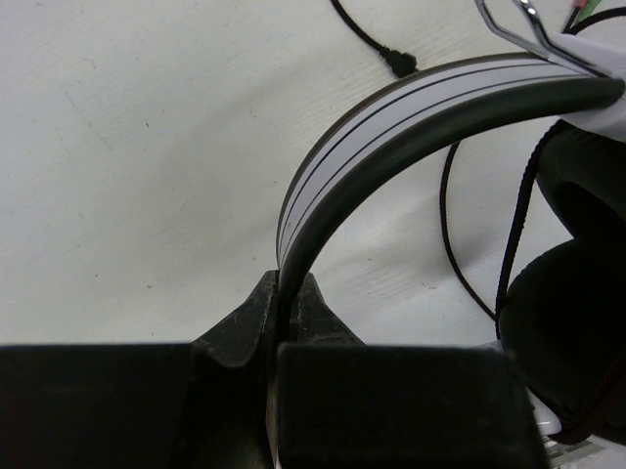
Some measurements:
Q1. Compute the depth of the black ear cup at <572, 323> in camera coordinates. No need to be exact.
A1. 0.17 m

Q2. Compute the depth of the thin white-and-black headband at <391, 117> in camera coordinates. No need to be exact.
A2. 0.11 m

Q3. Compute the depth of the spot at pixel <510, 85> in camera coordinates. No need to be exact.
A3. 0.09 m

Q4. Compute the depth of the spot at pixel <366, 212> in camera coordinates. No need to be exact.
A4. 0.31 m

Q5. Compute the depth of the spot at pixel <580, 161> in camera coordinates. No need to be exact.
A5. 0.12 m

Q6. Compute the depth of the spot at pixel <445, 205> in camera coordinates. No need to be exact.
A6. 0.30 m

